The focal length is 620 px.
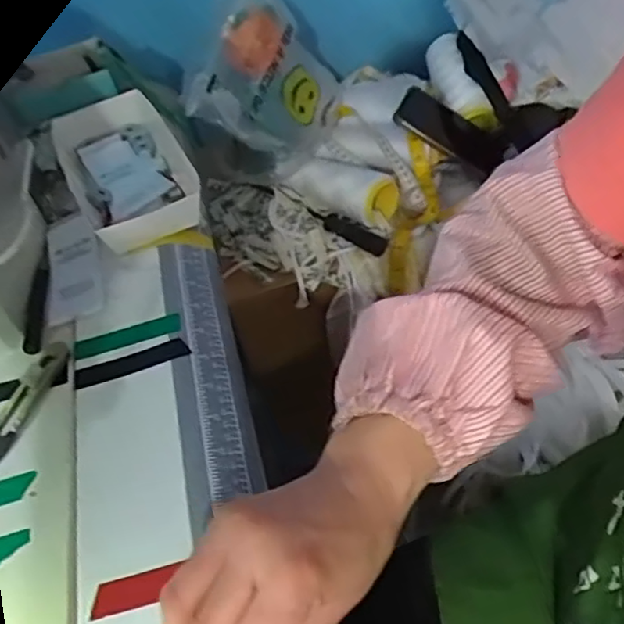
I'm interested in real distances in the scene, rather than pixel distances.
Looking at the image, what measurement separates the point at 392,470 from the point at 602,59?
2.111 feet

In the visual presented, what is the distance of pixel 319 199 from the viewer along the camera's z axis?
2.525 ft

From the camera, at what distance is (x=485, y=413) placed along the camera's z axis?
322mm

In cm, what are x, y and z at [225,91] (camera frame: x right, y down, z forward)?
(-9.2, -23.5, 66.5)

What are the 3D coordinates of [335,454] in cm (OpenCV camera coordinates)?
(1.2, 7.6, 33.2)

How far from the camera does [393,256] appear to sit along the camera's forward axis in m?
0.715

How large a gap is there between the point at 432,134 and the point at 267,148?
218 millimetres

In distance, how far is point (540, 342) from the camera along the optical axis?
1.116ft

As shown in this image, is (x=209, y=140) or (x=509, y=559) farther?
(x=209, y=140)

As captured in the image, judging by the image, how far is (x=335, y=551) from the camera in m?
0.271

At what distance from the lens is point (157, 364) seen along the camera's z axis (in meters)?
0.421

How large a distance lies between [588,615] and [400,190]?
512 mm

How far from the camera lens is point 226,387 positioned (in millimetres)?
420

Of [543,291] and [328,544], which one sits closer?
[328,544]

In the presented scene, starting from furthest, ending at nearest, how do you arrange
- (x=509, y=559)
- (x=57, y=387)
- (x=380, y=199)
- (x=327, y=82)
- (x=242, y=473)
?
1. (x=327, y=82)
2. (x=380, y=199)
3. (x=509, y=559)
4. (x=57, y=387)
5. (x=242, y=473)

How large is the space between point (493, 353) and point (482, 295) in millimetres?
41

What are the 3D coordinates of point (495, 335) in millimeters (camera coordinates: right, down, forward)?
(96, 12, 325)

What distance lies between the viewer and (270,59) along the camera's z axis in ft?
2.250

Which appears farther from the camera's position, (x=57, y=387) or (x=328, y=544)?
(x=57, y=387)

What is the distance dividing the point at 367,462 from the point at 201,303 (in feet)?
0.664

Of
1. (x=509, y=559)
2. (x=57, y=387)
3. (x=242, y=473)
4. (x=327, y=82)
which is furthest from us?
(x=327, y=82)

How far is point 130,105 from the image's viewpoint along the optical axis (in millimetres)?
591

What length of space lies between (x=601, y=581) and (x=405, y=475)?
152 millimetres
